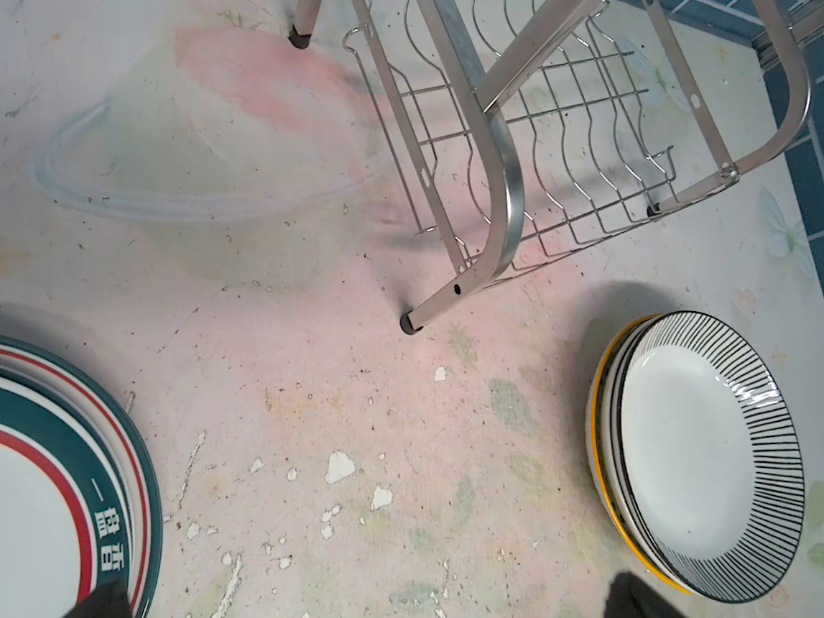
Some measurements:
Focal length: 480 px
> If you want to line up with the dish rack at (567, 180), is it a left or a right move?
Right
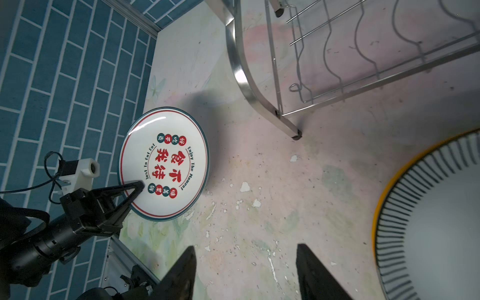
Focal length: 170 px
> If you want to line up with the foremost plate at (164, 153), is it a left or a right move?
Left
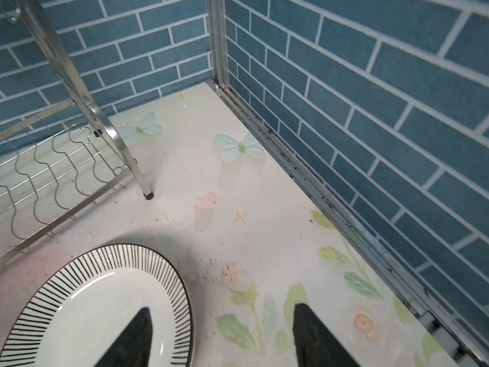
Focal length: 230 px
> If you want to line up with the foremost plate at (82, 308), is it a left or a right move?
Left
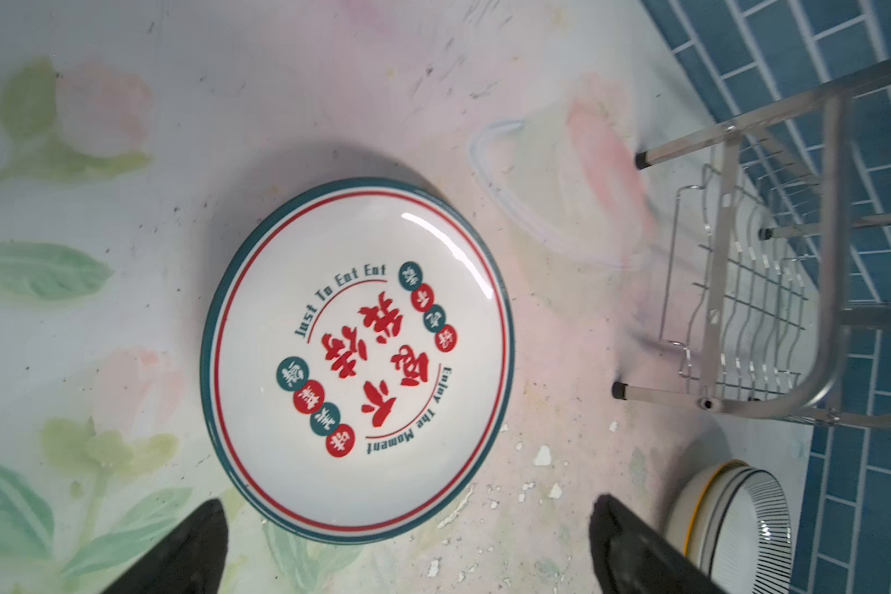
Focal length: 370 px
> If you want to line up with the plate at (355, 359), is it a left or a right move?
Left
